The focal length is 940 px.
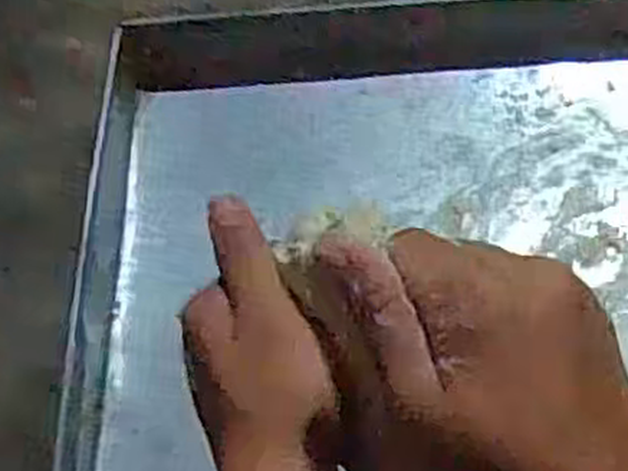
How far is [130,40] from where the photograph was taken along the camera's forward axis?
0.71m

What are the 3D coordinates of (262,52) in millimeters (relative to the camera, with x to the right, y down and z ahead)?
(-35, -137, 739)

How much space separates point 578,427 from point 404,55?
478mm

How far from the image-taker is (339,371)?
388 mm

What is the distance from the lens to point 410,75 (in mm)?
728

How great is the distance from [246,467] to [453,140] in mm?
378

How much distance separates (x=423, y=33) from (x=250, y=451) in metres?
0.45

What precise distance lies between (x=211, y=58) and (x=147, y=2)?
0.09 meters

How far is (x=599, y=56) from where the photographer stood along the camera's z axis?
69.4 cm

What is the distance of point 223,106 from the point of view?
71.9 cm

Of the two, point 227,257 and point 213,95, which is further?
point 213,95

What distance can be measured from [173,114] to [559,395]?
473mm

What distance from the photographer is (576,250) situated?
62.9cm

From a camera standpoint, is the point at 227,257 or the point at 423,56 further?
the point at 423,56

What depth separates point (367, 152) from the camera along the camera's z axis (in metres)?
0.70

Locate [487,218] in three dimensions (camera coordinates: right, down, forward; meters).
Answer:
(0.122, -0.012, 0.655)

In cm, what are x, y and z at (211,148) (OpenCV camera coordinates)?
(-7.0, -6.2, 70.9)

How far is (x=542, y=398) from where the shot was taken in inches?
11.81

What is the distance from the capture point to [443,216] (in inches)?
26.12

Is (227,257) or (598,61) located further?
(598,61)

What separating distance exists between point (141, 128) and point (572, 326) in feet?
1.53
